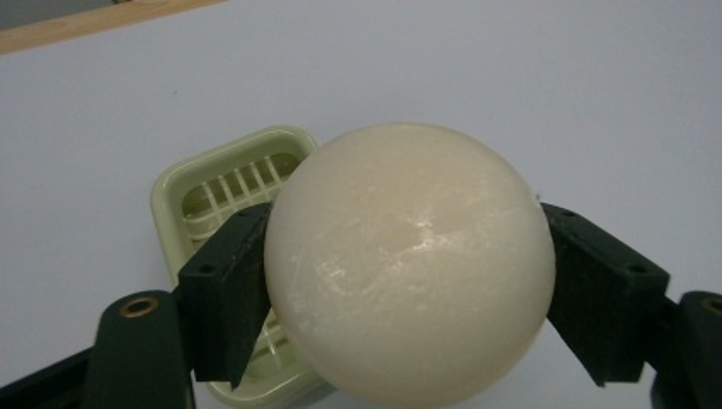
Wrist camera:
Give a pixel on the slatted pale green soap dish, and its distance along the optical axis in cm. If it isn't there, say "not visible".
(225, 193), 19 cm
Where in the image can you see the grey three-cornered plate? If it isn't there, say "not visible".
not visible
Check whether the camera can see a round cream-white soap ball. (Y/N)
Y.
